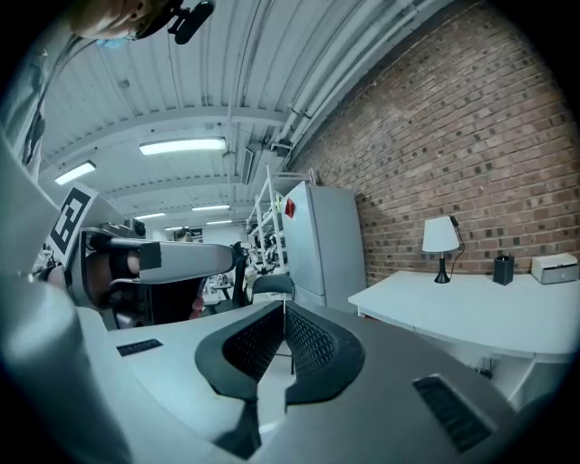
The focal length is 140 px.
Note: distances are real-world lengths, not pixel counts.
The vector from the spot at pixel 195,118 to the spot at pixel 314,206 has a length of 5.8 feet.
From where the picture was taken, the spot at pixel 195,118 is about 3.8 feet away.
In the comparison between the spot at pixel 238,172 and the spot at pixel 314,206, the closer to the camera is the spot at pixel 314,206.
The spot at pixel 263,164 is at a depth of 7.7 feet.
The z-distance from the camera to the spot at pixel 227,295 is 5.2 feet.
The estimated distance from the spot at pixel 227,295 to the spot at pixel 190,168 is 8.7 feet.
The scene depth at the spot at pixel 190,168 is 7.8 feet.
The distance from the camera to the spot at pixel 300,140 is 6.2 feet.
